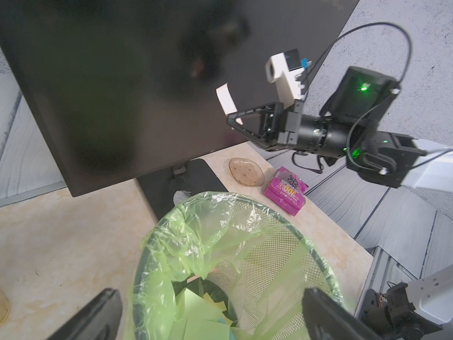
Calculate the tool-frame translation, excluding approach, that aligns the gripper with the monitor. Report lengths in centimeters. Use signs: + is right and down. [-12.3, -7.1]
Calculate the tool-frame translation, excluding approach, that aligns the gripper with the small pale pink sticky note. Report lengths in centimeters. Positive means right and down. [+4.3, -4.8]
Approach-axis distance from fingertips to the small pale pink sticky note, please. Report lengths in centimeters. 30.5
